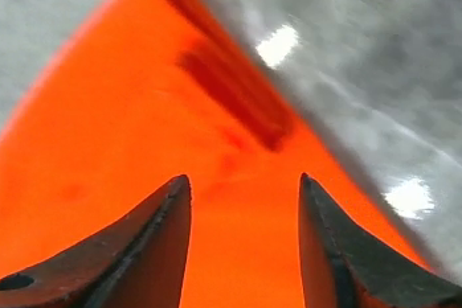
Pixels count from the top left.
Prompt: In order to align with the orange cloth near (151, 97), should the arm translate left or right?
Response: Left.

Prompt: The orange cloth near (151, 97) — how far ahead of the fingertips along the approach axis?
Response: 59 mm.

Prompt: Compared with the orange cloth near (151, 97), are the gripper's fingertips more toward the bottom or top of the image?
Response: Bottom.

